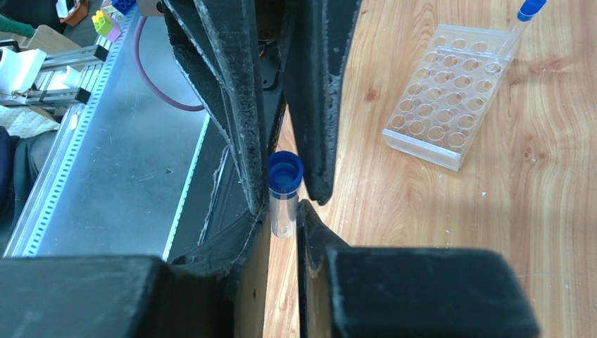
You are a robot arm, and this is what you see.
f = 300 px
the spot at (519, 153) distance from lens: 27.4 cm
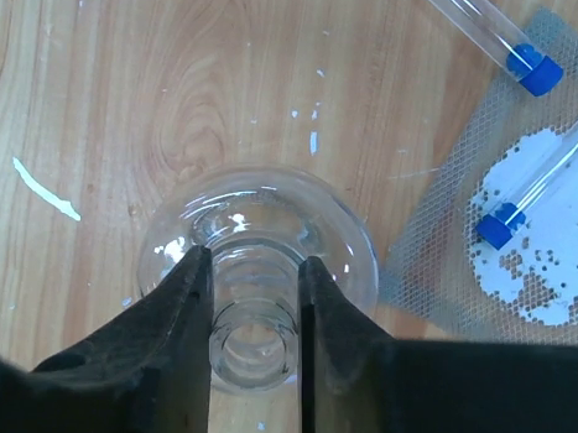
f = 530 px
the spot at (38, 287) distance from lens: 21.5 cm
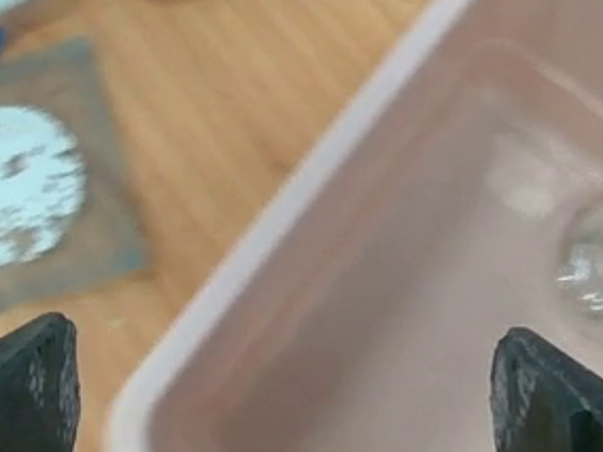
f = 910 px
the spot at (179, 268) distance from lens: 45.2 cm
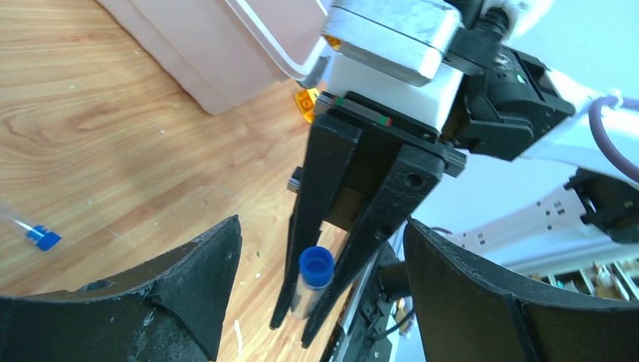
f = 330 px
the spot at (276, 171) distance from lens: 48.0 cm
